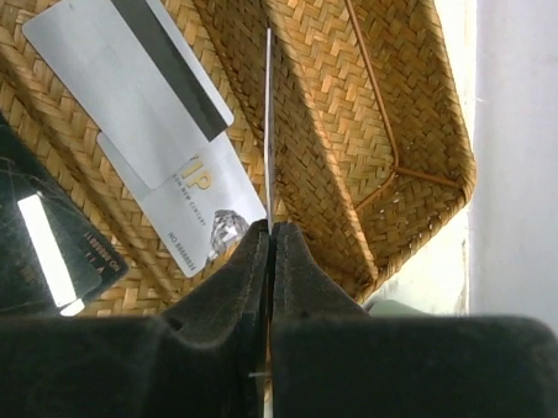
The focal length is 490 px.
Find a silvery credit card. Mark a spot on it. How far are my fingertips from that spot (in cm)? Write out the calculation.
Where the fingertips would meet: pixel (278, 232), depth ≈ 14.9 cm
Silvery credit card: pixel (111, 41), depth ≈ 20.2 cm
Ahead = object depth - fingertip depth = 20.2 - 14.9 = 5.3 cm
Right of the fingertips ≈ -7.2 cm
Down from the fingertips ≈ -7.3 cm
Distance = √(ahead² + right² + down²) = √(5.3² + (-7.2)² + (-7.3)²) = 11.5 cm
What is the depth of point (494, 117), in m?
0.372
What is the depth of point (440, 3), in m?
0.326
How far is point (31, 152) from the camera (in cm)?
19.1
